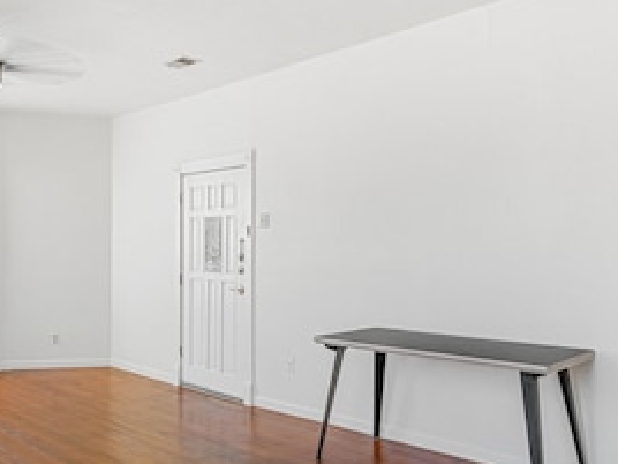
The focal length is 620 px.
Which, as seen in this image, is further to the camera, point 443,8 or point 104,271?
point 104,271

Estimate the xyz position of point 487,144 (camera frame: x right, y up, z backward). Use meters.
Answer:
(1.06, 0.51, -3.78)

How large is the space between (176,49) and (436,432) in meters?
3.20

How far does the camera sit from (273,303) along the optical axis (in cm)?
499

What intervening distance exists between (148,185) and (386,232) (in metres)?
3.08

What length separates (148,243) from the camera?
21.0 feet

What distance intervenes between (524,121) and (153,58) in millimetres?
2751

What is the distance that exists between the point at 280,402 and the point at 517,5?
326 cm

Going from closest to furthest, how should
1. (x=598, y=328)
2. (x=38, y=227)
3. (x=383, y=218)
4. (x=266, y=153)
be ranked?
(x=598, y=328) → (x=383, y=218) → (x=266, y=153) → (x=38, y=227)

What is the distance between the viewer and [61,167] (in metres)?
6.76

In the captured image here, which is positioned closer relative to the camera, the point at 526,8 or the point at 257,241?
the point at 526,8

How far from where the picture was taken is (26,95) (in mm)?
5913

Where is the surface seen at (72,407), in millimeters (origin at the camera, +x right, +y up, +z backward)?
(-1945, -1448, -4997)

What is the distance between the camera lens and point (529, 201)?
358cm

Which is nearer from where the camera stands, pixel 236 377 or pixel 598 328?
pixel 598 328

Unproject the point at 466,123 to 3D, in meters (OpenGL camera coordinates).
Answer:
(0.96, 0.65, -3.88)

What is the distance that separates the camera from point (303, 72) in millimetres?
4846

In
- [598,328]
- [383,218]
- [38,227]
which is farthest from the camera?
[38,227]

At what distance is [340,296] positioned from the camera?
454cm

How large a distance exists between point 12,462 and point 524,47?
390 cm

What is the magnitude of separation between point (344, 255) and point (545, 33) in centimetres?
191

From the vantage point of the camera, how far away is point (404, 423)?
4.09 metres

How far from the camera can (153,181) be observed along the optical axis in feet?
20.8
